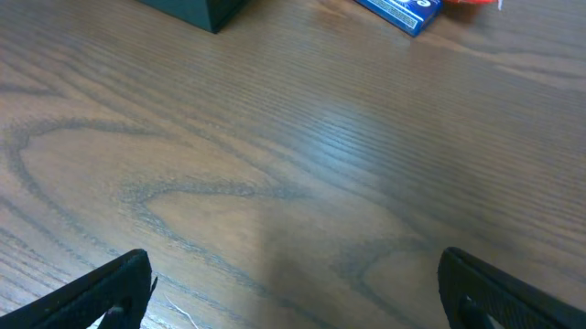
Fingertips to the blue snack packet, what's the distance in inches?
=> ~10 inches
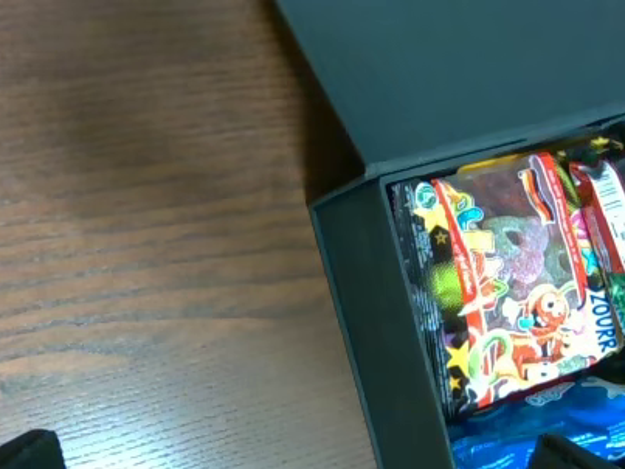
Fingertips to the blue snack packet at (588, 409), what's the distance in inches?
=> ~8 inches
